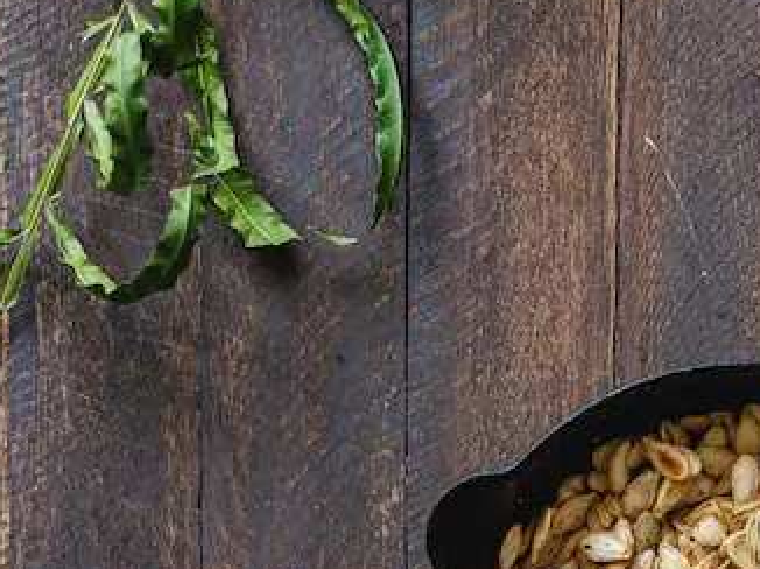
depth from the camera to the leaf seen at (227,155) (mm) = 798
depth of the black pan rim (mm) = 751
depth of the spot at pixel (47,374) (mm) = 822
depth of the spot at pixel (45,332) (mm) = 823
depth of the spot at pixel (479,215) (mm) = 808
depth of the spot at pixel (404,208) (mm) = 810
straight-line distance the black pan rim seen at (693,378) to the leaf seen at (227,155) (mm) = 167
